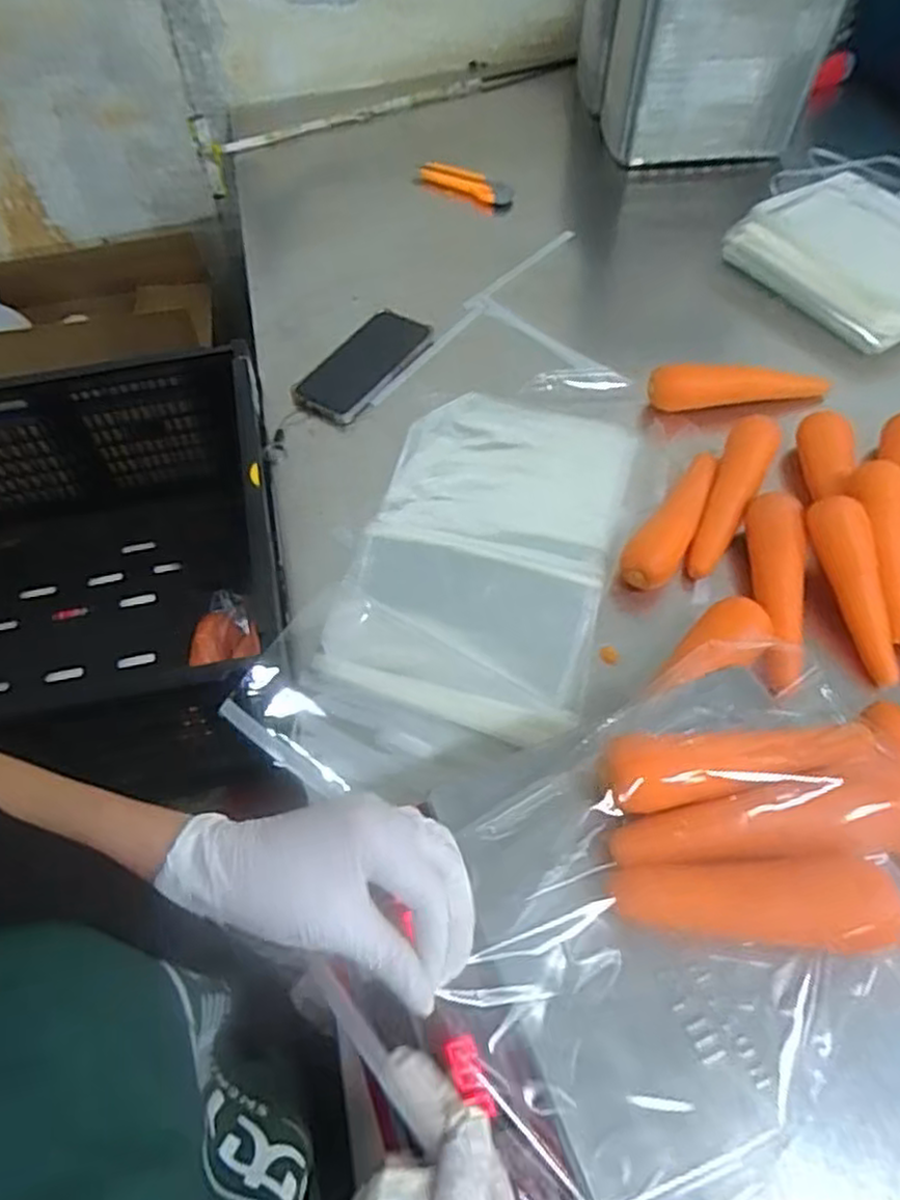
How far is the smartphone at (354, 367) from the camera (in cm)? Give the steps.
Edges: (310, 414), (410, 318)
True size parallel to the image plane ≈ 15.1 cm
Size in the image = sqrt((410 - 310)^2 + (414 - 318)^2) = 139 px
Focal length ≈ 740 px
Depth = focal length * true size / size in the image = 740 * 15.1 / 139 = 80.4 cm
